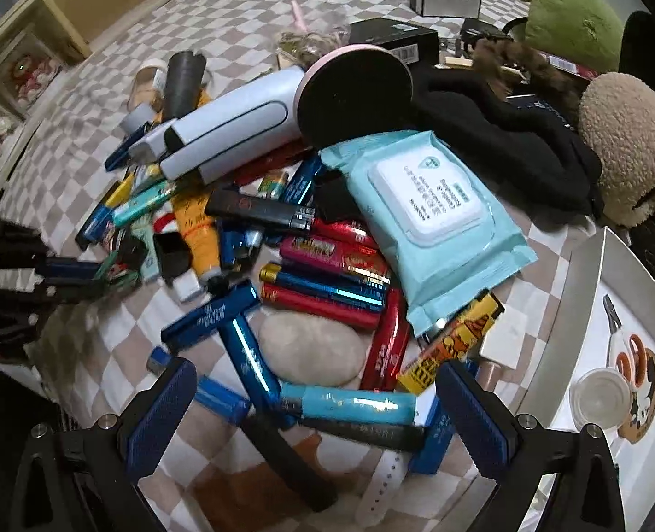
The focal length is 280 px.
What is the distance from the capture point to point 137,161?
0.696ft

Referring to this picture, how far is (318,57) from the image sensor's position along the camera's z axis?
170 millimetres

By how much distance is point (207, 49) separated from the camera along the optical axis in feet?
0.989

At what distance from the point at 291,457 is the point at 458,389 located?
4.42 inches

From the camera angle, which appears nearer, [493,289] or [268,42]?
[493,289]

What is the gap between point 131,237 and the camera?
19.3 centimetres

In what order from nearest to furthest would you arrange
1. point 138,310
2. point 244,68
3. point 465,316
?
point 465,316 → point 138,310 → point 244,68

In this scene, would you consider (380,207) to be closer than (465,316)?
No

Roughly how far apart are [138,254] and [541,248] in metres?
0.323

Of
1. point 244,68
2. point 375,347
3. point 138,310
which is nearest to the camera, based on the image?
point 375,347

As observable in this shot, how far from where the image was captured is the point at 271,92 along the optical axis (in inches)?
7.23

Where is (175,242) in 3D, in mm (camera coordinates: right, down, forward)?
(-108, -17, 183)

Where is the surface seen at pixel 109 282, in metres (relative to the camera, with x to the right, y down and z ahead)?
(-0.167, 0.011, 0.172)

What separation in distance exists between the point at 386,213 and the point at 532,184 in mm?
125

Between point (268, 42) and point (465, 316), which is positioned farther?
point (268, 42)

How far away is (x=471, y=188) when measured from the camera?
170 millimetres

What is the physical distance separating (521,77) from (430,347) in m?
0.334

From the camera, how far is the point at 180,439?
154mm

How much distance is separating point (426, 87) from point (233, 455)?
33.0cm

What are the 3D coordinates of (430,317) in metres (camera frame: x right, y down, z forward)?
(0.062, 0.030, 0.159)

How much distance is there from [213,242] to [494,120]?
24.7cm

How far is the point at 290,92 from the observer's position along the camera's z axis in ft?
0.606

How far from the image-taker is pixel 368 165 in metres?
0.187
